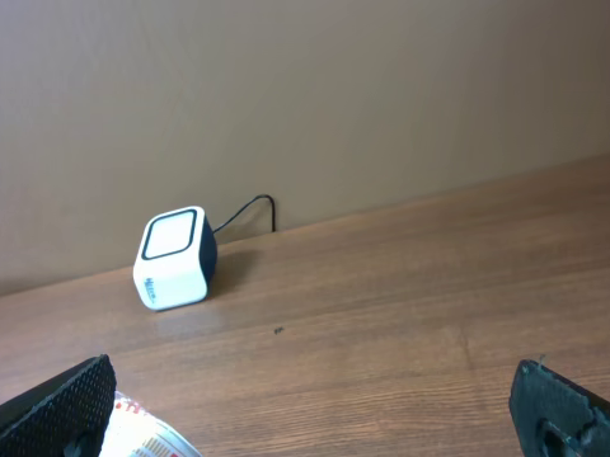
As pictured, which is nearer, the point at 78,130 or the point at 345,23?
the point at 345,23

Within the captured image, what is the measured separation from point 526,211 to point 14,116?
719 mm

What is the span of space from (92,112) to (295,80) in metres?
0.297

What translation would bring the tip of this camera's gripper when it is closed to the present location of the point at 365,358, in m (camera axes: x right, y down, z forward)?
(0.051, 0.078, 0.262)

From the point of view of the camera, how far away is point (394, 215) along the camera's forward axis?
1.928 feet

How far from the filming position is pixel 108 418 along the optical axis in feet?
0.309

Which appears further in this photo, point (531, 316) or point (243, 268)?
point (243, 268)

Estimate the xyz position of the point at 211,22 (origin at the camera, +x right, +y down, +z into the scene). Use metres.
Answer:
(-0.121, -0.268, 0.534)

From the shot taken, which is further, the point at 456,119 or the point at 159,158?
the point at 159,158

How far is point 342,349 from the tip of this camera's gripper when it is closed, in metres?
0.291

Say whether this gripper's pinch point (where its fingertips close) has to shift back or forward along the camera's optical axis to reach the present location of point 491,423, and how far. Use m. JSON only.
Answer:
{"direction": "forward", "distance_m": 0.177}

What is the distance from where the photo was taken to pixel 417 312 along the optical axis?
39.0 cm

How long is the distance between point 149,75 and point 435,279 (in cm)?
46.0

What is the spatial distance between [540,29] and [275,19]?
0.339m

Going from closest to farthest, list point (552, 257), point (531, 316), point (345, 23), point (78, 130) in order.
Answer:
point (531, 316) < point (552, 257) < point (345, 23) < point (78, 130)

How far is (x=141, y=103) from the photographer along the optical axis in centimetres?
58.5

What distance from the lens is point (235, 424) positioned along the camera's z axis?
0.333m

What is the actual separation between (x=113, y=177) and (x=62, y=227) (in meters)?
0.137

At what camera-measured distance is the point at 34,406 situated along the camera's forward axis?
70 mm

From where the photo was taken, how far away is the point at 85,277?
2.307 feet

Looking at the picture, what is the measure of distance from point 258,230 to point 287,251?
0.100 metres

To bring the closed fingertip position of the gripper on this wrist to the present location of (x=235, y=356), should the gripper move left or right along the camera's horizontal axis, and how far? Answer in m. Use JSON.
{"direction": "left", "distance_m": 0.070}

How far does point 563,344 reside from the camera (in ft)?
1.018

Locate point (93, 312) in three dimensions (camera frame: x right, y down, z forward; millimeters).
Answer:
(-295, 118, 579)

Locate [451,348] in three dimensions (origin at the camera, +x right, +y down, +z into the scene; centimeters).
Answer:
(12.2, 10.0, 33.9)

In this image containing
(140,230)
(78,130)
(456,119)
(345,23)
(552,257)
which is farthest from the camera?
(140,230)

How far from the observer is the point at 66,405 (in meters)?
0.078
